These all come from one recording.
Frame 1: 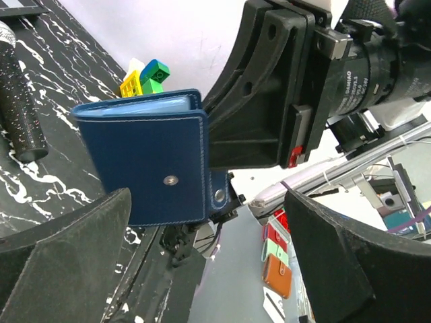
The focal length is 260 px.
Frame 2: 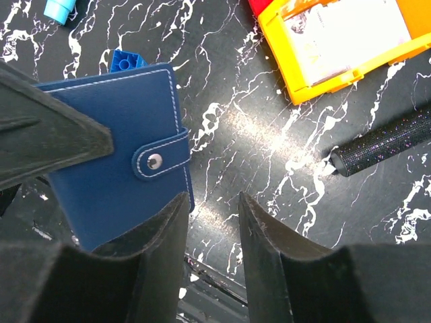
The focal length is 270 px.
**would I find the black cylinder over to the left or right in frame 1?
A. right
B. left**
B

